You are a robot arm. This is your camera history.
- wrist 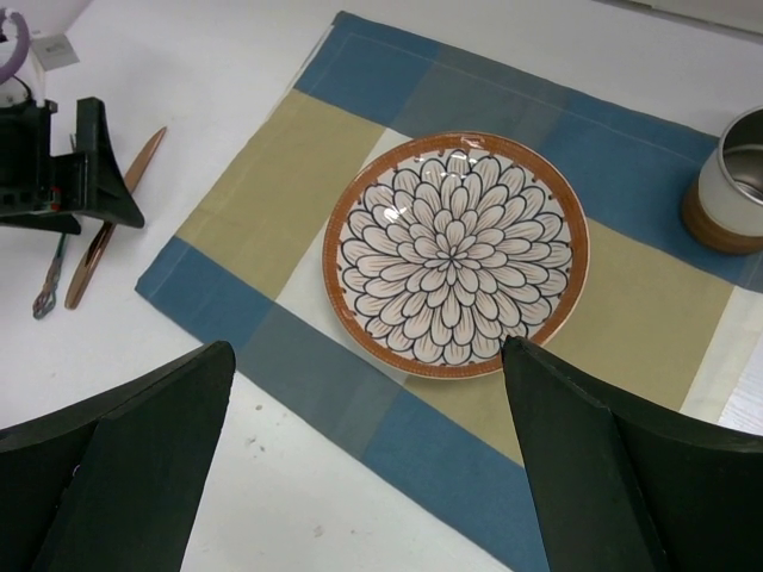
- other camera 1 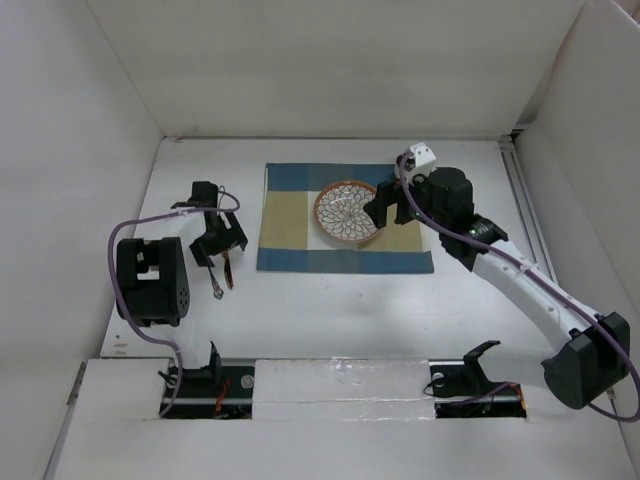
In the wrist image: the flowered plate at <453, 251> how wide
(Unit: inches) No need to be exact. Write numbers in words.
Eight inches.

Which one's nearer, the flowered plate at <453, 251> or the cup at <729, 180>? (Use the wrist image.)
The cup.

